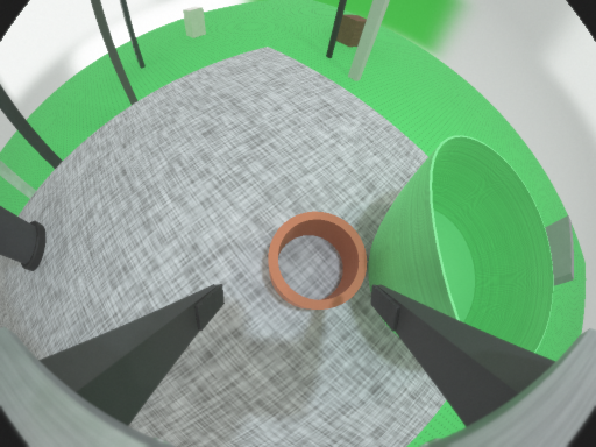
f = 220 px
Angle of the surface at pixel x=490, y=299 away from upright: 11 degrees
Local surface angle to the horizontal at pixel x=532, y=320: 88 degrees
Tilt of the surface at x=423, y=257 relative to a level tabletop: 89 degrees
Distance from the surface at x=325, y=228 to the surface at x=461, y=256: 22.6 centimeters
